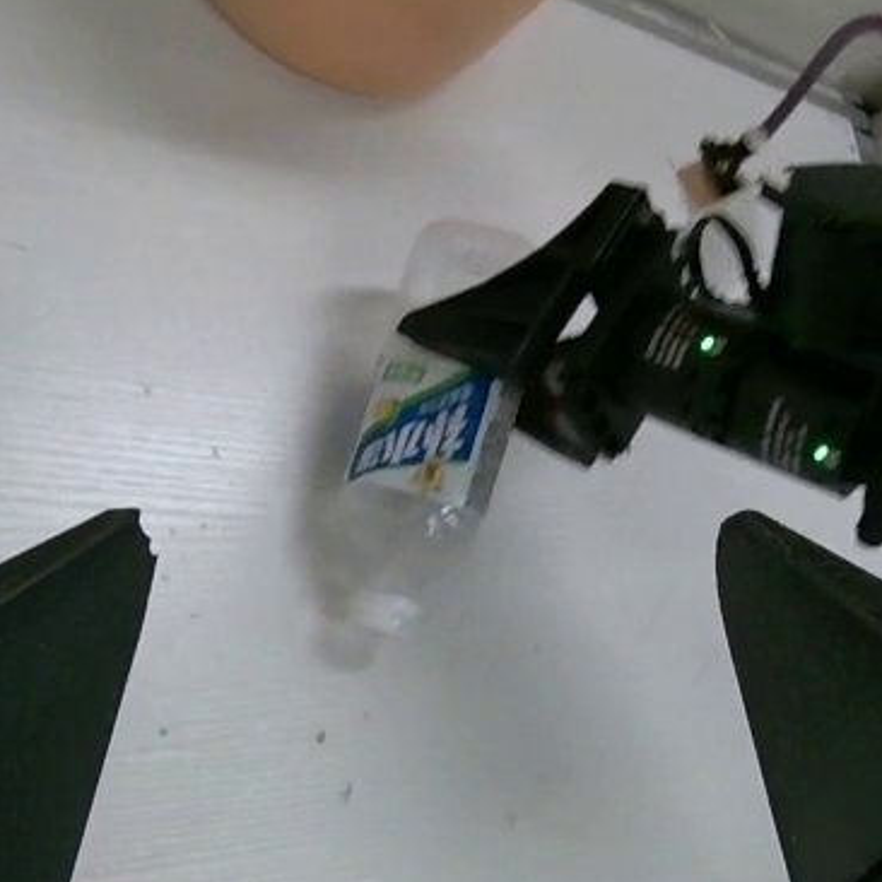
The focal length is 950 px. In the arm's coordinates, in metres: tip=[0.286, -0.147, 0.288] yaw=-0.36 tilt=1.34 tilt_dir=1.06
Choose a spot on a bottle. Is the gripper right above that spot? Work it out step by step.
Bottle: at (425, 461)
Spot straight below the gripper: (61, 705)
Offset right in the image ≈ 0.116 m
Offset up in the image ≈ 0.100 m
Image right, in the arm's axes = (cos(yaw), sin(yaw)) = (cos(-0.36), sin(-0.36)) = (0.936, -0.352)
Image up, in the arm's axes = (-sin(yaw), cos(yaw)) = (0.352, 0.936)
Move = offset right × image right + offset up × image up = 0.116 × (0.936, -0.352) + 0.100 × (0.352, 0.936) = (0.144, 0.053) m
New position = tip + move = (0.286, -0.147) + (0.144, 0.053) = (0.430, -0.094) m
Distance to move = √(0.144² + 0.053²) = 0.153 m
Lined up (within 0.02 m)? 0.153 ≥ 0.02, so no
